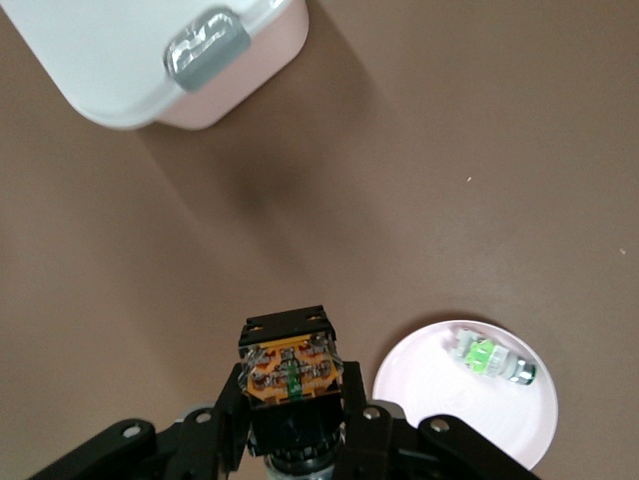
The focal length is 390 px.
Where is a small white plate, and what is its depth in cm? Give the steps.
Location: (420, 377)
Endpoints: (390, 352), (557, 414)
Span in pixels = sqrt((557 - 390)^2 + (414 - 352)^2) = 178 px
True span ≈ 17.6 cm
Distance = focal length * true span / span in pixels = 390 * 17.6 / 178 = 38.6 cm
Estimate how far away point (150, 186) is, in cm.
47.1
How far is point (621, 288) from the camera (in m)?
0.389
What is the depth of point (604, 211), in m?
0.387
